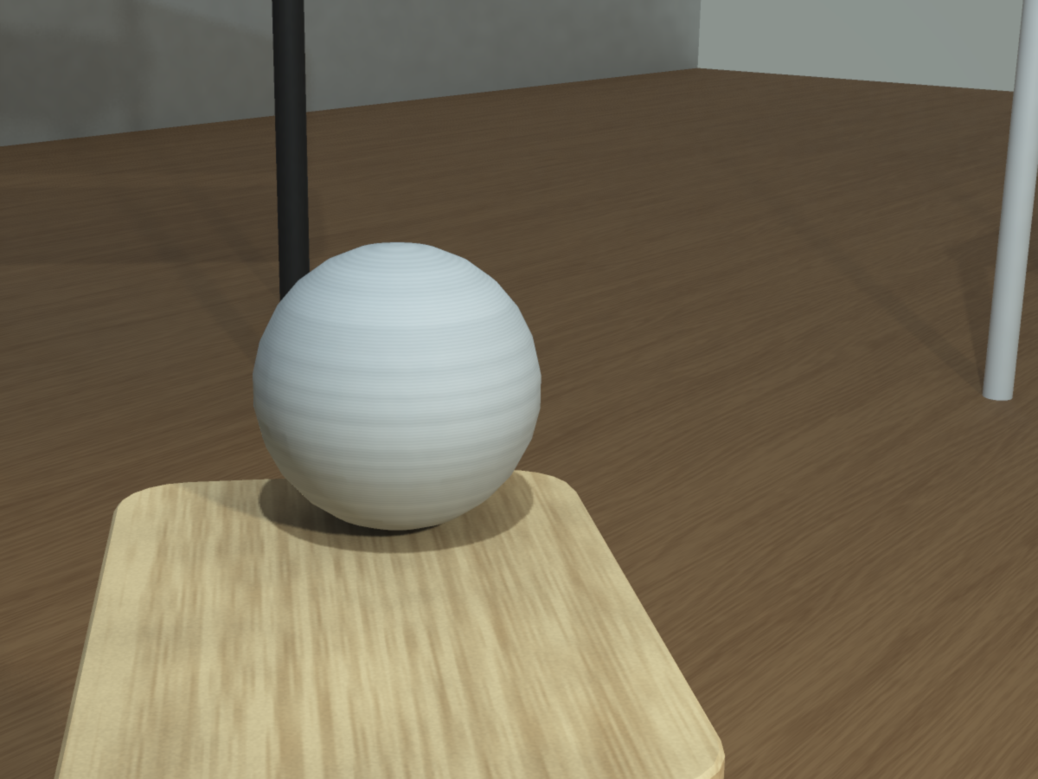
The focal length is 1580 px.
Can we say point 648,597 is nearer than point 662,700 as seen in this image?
No

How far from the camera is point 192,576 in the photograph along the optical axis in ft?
1.123

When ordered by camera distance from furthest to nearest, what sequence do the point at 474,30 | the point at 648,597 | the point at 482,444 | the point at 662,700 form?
1. the point at 474,30
2. the point at 648,597
3. the point at 482,444
4. the point at 662,700

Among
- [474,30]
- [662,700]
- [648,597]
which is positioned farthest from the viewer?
[474,30]

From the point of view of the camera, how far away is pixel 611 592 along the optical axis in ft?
1.109

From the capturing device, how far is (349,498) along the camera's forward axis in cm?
34.6

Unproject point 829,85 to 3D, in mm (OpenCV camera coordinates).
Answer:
(915, -895, 4638)

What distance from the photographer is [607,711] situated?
287mm

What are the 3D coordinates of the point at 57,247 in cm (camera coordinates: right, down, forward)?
(-62.9, -19.4, 214.8)

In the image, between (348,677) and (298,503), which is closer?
(348,677)

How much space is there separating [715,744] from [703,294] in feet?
5.504

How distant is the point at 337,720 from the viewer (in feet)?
0.923

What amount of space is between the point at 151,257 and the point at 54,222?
1.037 feet

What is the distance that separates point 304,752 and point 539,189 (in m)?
2.460

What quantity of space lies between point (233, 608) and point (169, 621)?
1.3 cm

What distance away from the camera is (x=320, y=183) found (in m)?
2.711

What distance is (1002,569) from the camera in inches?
43.61

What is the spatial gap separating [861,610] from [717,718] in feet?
0.620

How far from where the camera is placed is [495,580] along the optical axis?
343 millimetres

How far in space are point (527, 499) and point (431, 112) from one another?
11.407 ft

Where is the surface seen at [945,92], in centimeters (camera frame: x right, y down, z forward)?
(121.7, -84.7, 449.2)

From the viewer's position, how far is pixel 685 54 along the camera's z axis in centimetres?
507.5
